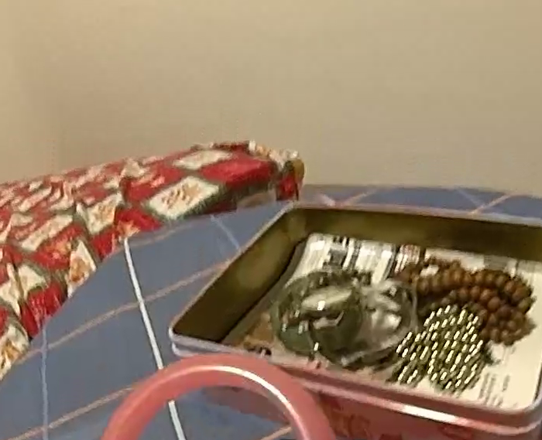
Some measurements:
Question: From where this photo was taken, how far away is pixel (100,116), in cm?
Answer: 199.9cm.

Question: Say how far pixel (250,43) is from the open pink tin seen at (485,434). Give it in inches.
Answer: 59.5in.

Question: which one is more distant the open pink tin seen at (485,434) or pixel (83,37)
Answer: Pixel (83,37).

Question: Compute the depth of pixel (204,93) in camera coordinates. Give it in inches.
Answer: 66.6in.

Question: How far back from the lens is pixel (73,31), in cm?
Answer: 180.5cm.

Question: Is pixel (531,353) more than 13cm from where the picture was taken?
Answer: Yes.

